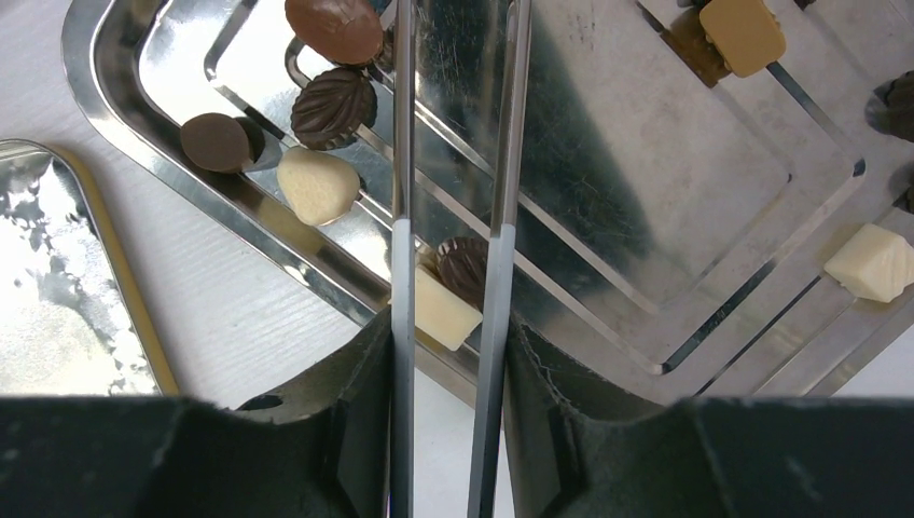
**Compute the lateral displacement of the silver metal tray @ 81,348 from the center of the fingertips. Use meters. Round it. Number only. Use signs: + is left.**
+0.17

**How far away is the cream-white cube @ 871,264 from the hand's fingertips? Use meters. Round it. Number only.**
0.19

**In the approach direction, what's the distance between the fingertips and the silver metal tray @ 81,348? Use meters. Round it. Number only.**
0.02

